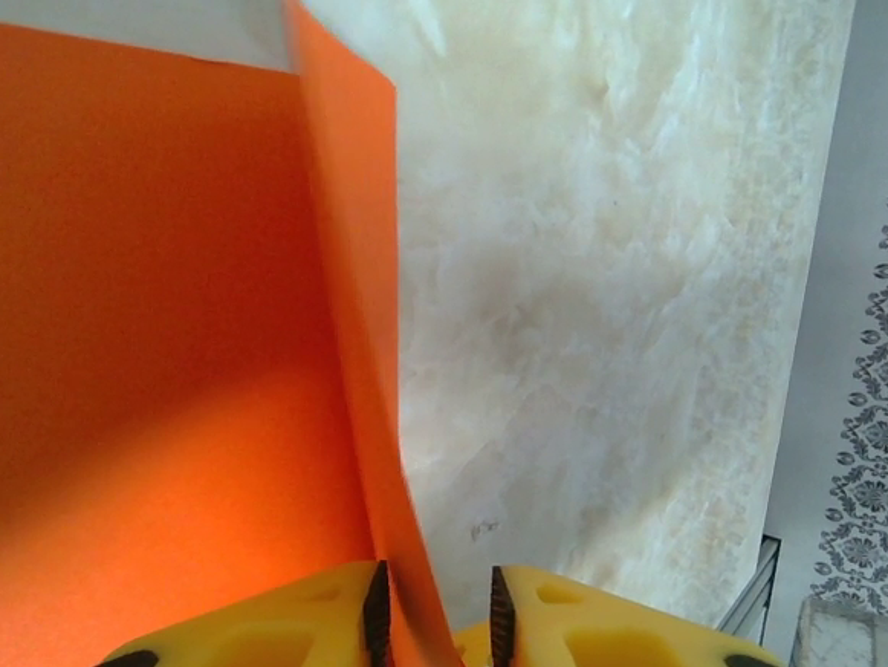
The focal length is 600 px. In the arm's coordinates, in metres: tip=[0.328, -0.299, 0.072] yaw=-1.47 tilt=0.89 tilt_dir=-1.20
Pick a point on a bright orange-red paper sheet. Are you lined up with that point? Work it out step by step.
Bright orange-red paper sheet: at (179, 442)
Spot straight below the gripper: (248, 494)
Error right in the image ≈ -0.013 m
Error up in the image ≈ 0.015 m
Image right, in the arm's axes = (cos(yaw), sin(yaw)) = (cos(-1.47), sin(-1.47)) = (0.101, -0.995)
Image up, in the arm's axes = (-sin(yaw), cos(yaw)) = (0.995, 0.101)
Move = error right * image right + error up * image up = -0.013 * (0.101, -0.995) + 0.015 * (0.995, 0.101) = (0.014, 0.014) m
New position = tip + move = (0.328, -0.299) + (0.014, 0.014) = (0.342, -0.285) m
Distance to move = sqrt(0.014^2 + 0.014^2) = 0.01980 m
Lined up (within 0.02 m)? 0.01980 < 0.02, so yes
